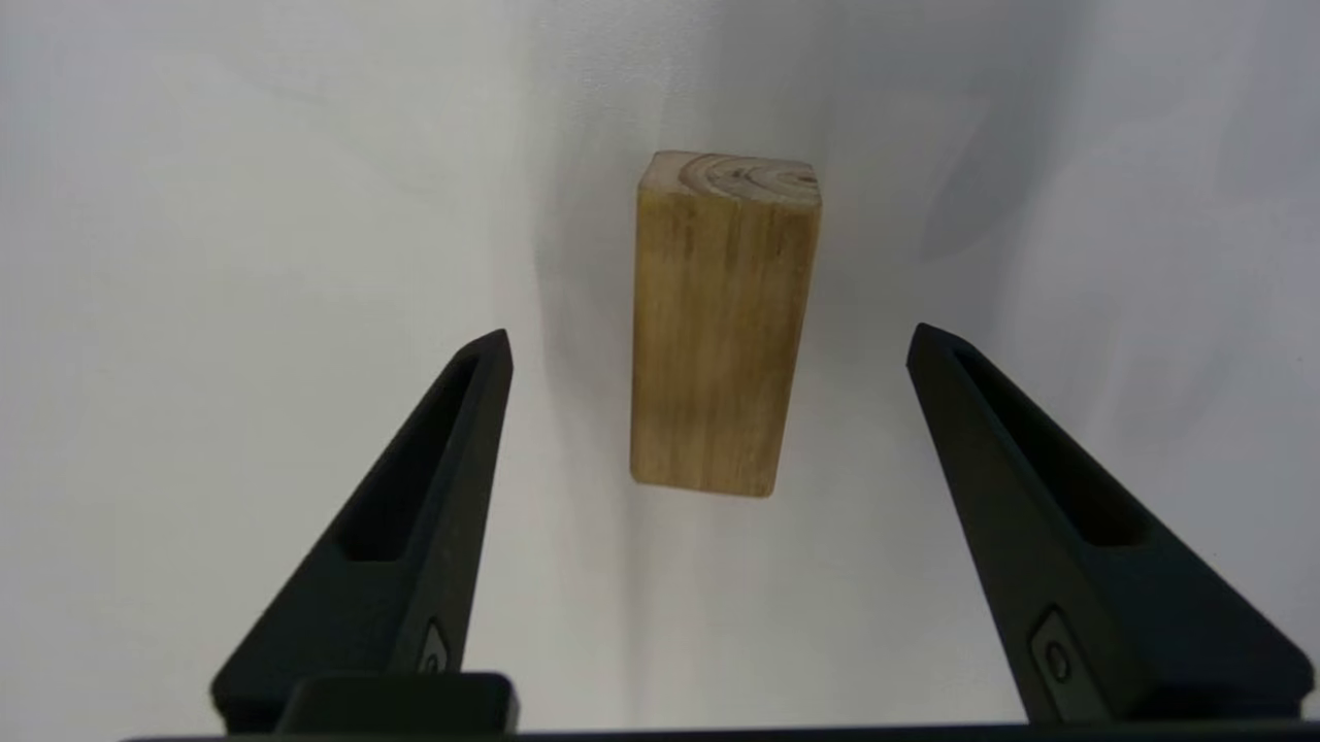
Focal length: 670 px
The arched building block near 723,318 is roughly 3 centimetres across.
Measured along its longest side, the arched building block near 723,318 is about 6 centimetres.
